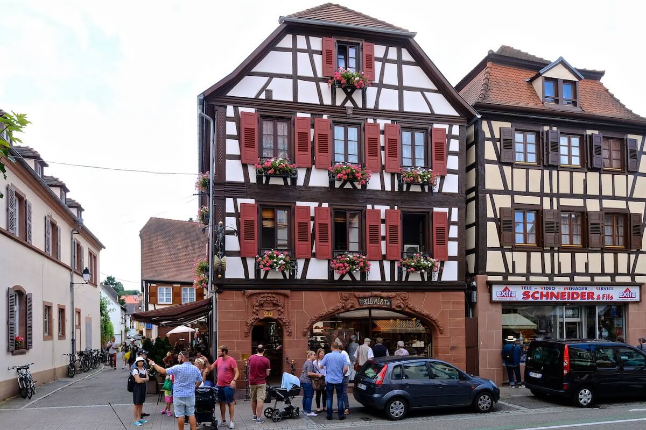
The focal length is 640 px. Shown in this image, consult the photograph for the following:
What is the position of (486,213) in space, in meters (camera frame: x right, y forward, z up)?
(5.20, 20.42, 0.06)

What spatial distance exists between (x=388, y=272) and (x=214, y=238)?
5.29 metres

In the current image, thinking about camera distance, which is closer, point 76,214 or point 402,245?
point 402,245

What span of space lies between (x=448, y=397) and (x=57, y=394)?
12.0 metres

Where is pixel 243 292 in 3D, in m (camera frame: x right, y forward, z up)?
(-2.25, 18.16, -2.19)

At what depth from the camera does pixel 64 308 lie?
88.7ft

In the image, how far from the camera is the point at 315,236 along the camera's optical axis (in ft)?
61.8

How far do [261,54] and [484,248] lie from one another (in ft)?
29.7

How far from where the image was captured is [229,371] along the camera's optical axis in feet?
45.3

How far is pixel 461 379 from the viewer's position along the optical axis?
15195mm

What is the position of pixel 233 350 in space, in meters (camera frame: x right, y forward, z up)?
(-2.47, 17.88, -3.76)

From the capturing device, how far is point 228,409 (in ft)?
50.1

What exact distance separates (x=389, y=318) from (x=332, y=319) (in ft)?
6.04

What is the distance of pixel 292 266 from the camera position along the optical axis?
60.8 feet

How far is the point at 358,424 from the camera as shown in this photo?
13898 millimetres

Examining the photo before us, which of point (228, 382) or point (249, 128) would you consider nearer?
point (228, 382)

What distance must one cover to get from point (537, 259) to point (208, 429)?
40.0ft

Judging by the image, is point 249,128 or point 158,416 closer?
point 158,416

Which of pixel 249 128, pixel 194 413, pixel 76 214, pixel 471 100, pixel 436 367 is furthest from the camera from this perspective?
pixel 76 214

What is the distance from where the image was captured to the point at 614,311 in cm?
2167

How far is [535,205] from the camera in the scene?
20922 millimetres

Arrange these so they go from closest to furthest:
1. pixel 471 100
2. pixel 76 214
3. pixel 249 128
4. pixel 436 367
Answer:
1. pixel 436 367
2. pixel 249 128
3. pixel 471 100
4. pixel 76 214

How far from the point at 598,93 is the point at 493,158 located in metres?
5.98
